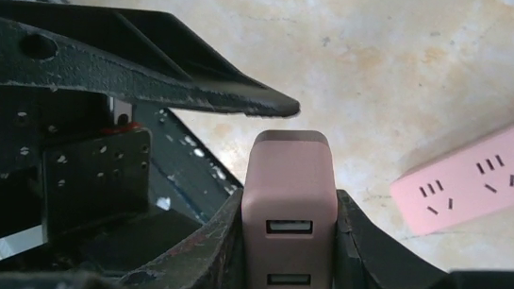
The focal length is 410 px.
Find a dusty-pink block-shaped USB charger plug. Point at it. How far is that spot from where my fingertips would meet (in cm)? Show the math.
Where the fingertips would meet: at (295, 194), depth ≈ 14.9 cm
Dusty-pink block-shaped USB charger plug: at (289, 182), depth ≈ 11.1 cm
Forward = object depth − fingertip depth = 11.1 − 14.9 = -3.8 cm
Right of the fingertips ≈ -0.1 cm
Down from the fingertips ≈ -0.8 cm
Straight-line distance = √(forward² + right² + down²) = √((-3.8)² + (-0.1)² + (-0.8)²) = 3.9 cm
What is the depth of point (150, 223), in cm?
18.4
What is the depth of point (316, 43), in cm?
32.9
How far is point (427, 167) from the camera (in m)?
0.277
